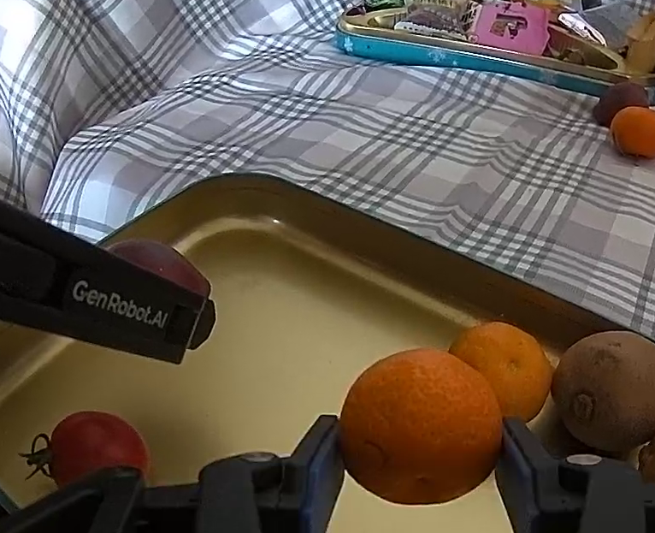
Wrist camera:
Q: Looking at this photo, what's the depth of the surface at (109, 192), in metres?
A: 0.393
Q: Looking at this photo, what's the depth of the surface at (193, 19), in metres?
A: 0.550
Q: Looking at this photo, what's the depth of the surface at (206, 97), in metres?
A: 0.481
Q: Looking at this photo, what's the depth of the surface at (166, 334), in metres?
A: 0.149
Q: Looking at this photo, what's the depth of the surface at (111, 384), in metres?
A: 0.275
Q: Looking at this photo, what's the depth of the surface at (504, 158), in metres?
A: 0.399
